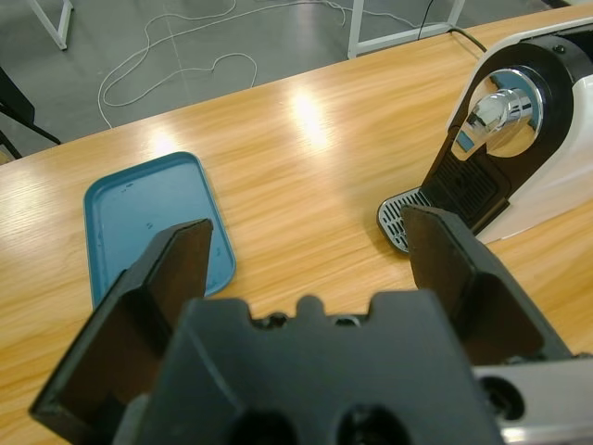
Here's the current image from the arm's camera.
### How far away from the viewer does the spot at 508,15 sit? Report lengths in m.
1.827m from the camera.

### Along the viewing direction, how far away is the spot at 272,203? Report lengths in m.
Its depth is about 0.386m.

### Estimate how far from the lens the spot at 344,147 is. Report lengths in m.
Somewhere near 0.425m.

